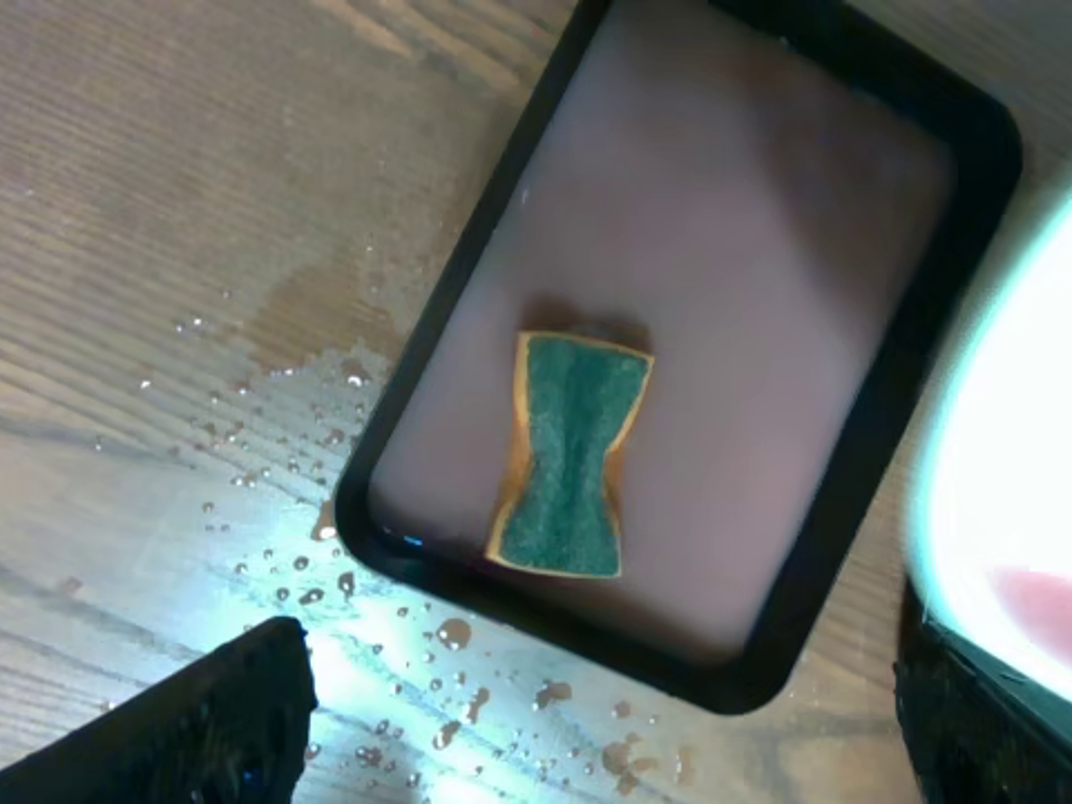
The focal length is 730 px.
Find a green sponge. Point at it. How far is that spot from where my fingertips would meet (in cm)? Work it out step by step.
Where the fingertips would meet: pixel (599, 659), depth ≈ 9.5 cm
Green sponge: pixel (579, 383), depth ≈ 27.8 cm
Ahead = object depth − fingertip depth = 27.8 − 9.5 = 18.3 cm
Right of the fingertips ≈ -1.0 cm
Down from the fingertips ≈ -4.1 cm
Total distance = √(ahead² + right² + down²) = √(18.3² + (-1.0)² + (-4.1)²) = 18.8 cm
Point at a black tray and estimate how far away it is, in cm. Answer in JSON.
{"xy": [921, 92], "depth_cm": 31.7}
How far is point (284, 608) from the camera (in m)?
0.29
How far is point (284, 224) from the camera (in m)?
0.28
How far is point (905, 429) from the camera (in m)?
0.32
